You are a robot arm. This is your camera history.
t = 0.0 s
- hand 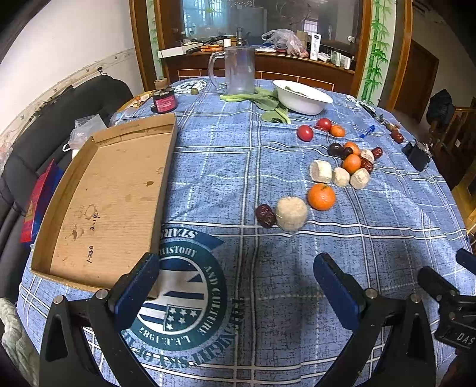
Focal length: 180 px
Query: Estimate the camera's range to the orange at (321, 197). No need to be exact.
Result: 20 centimetres
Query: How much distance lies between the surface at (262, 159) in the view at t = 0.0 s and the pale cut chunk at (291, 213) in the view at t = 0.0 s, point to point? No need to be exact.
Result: 11 centimetres
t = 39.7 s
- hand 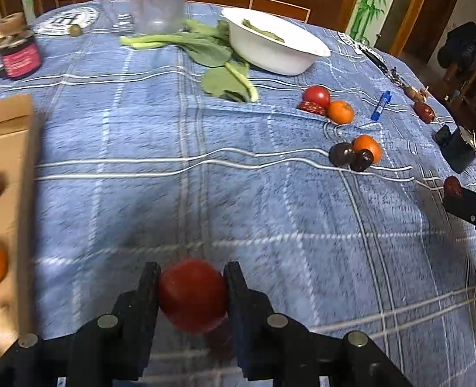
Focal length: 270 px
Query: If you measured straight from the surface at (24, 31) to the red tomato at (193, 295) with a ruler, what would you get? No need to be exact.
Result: 37 centimetres
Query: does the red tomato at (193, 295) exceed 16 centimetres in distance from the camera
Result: No
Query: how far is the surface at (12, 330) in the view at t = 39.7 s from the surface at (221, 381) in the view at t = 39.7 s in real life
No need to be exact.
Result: 12 centimetres
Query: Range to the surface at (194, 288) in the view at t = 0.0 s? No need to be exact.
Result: 16 centimetres
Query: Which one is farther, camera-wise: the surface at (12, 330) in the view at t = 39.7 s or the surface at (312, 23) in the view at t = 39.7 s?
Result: The surface at (312, 23) in the view at t = 39.7 s
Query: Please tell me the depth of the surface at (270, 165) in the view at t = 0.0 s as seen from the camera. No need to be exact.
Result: 25 centimetres
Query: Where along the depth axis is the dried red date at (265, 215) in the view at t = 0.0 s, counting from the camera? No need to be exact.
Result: 20 centimetres
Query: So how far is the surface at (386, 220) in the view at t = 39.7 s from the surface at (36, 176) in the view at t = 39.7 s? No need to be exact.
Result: 31 centimetres
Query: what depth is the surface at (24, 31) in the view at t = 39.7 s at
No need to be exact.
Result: 21 centimetres
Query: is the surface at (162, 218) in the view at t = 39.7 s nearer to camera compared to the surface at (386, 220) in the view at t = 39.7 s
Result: Yes
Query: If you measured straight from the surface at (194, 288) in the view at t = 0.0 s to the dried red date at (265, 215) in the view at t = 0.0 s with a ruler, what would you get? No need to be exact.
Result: 11 centimetres
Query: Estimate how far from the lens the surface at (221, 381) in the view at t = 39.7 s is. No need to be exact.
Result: 13 centimetres
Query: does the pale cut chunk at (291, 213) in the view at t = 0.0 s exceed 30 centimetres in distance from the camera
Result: No
